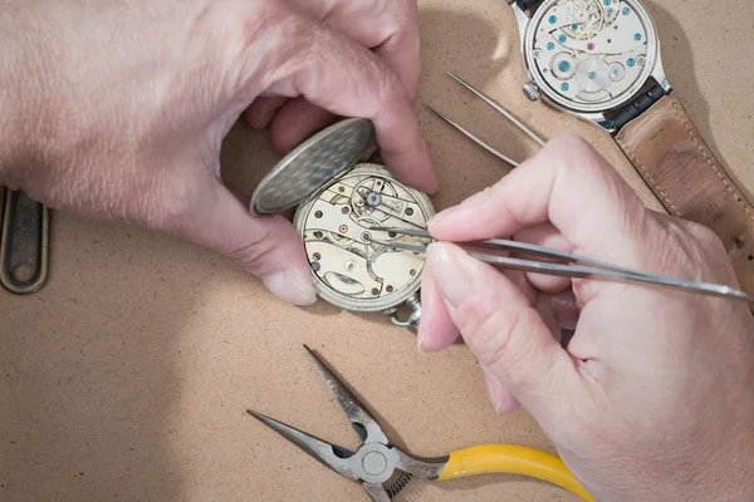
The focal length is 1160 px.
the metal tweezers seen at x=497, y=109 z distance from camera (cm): 40.1
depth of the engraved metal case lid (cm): 36.2
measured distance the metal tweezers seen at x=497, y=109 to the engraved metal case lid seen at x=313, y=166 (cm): 7.7
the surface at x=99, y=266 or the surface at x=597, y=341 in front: surface at x=597, y=341
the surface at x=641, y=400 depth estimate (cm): 31.9
